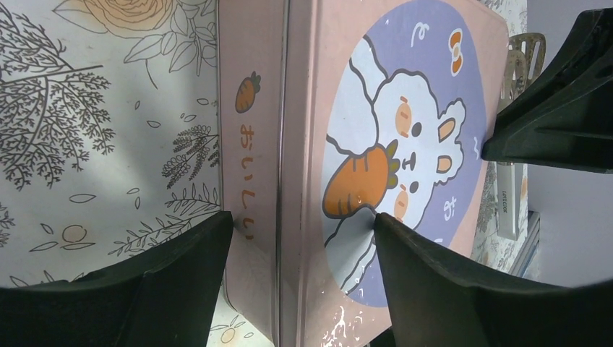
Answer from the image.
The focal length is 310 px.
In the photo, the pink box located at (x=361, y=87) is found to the right of the gripper.
